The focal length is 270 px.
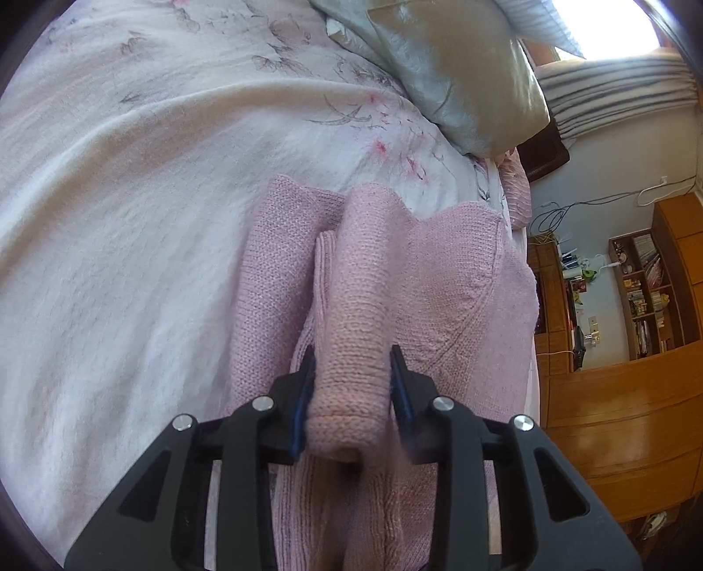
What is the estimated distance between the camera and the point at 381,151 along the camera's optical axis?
0.246 metres

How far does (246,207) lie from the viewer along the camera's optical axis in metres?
0.136

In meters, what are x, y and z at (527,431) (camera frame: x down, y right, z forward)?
(0.043, 0.052, 0.060)

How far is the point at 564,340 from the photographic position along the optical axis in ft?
4.826

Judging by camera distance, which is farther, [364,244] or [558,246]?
[558,246]

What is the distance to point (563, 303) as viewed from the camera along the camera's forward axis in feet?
5.259

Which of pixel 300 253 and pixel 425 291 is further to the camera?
pixel 425 291

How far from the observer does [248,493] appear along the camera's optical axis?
0.145 feet

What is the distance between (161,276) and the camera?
0.330 ft

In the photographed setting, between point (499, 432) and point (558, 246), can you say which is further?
point (558, 246)

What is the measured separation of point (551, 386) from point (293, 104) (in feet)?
6.633

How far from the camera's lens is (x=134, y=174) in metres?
0.085

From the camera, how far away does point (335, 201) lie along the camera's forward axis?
0.556 feet

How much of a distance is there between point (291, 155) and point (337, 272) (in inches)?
3.81

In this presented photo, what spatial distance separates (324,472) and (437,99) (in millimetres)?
546

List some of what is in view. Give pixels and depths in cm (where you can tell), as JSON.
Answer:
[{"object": "floral bedspread", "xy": [132, 220], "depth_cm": 8.8}, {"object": "pink knit sweater", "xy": [440, 286], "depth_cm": 15.9}, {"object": "bookshelf", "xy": [639, 301]}]

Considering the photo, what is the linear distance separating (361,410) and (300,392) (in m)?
0.022

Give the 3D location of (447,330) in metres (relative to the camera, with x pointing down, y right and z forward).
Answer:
(0.024, 0.053, 0.145)
